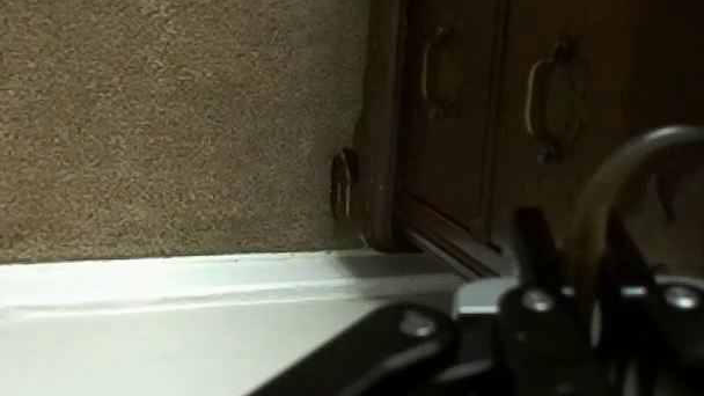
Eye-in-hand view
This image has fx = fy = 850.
Q: Next, the distance between the point at (x=325, y=332) and the point at (x=286, y=350). I need it in centimeters. A rough figure will do. Leave out the unit.
A: 5
Q: Is the point at (x=317, y=335) more remote from the camera than the point at (x=397, y=319)?
A: Yep.
Q: As seen in the photo, which lies farther from the camera: the point at (x=584, y=80) or the point at (x=286, y=350)?
A: point at (x=286, y=350)
Q: In three-dimensional space, how far apart are the point at (x=397, y=319) and the point at (x=584, y=80) in centimeters? A rough figure will do. Leave out the unit.
A: 38
Q: Check whether the distance from the camera to the point at (x=232, y=80) is below 40 cm.
A: Nope.
